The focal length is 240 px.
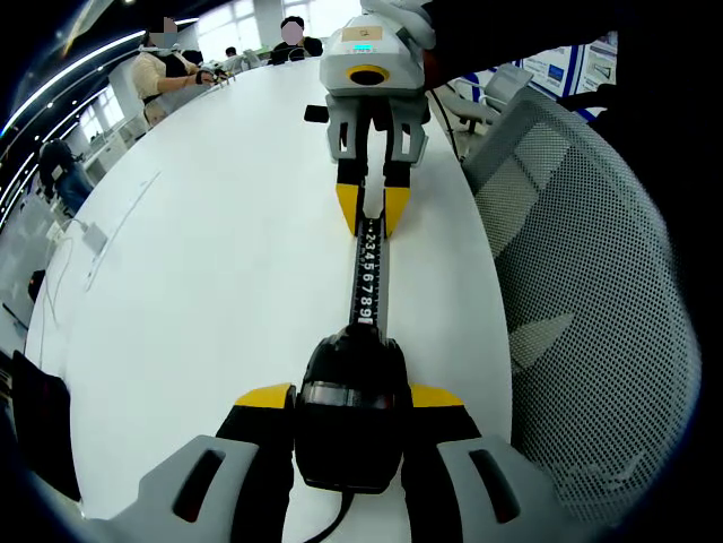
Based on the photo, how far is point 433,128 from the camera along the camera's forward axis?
1.159ft

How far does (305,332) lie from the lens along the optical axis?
0.18 metres

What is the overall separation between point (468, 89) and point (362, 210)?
2.96m

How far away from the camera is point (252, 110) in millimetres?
484

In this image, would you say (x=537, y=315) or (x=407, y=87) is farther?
(x=537, y=315)

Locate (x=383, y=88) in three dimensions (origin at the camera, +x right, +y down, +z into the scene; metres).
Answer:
(0.021, -0.142, 0.140)

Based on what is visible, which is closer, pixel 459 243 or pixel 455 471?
pixel 455 471

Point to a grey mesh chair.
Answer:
[588, 260]

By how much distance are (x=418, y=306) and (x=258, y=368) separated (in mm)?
136

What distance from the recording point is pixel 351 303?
18.8 centimetres

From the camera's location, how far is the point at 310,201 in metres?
0.26

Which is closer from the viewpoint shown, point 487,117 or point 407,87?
point 407,87

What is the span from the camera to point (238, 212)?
0.842 ft

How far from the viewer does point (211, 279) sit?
0.21 m

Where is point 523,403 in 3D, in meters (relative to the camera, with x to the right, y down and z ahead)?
(0.157, 0.118, 0.160)

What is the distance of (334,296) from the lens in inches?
7.65

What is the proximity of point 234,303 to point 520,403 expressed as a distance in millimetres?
282

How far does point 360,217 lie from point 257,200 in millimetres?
137
